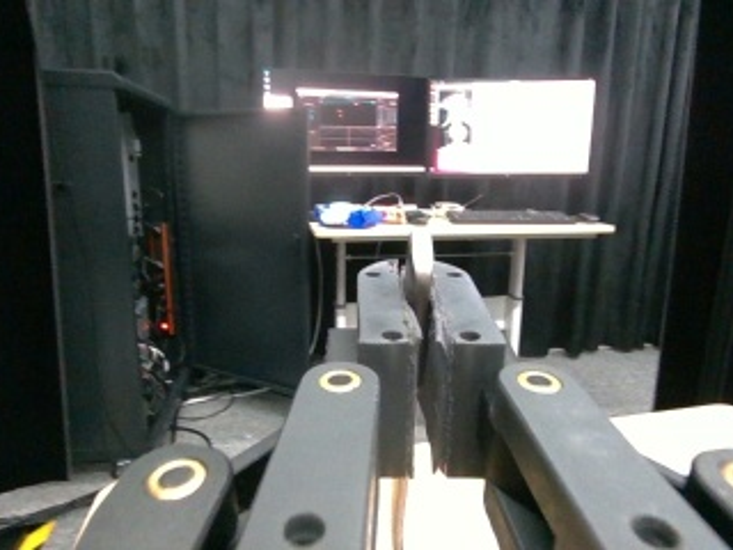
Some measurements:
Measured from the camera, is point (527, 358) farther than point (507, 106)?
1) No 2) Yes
2
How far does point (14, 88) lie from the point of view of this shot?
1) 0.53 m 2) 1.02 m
2
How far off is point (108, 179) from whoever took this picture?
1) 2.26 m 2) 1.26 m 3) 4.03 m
2
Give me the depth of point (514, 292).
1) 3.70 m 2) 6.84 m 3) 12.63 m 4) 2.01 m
4
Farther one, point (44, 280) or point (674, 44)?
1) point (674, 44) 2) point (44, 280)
1
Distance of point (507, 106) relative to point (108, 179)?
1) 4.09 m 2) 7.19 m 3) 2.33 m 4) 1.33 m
4
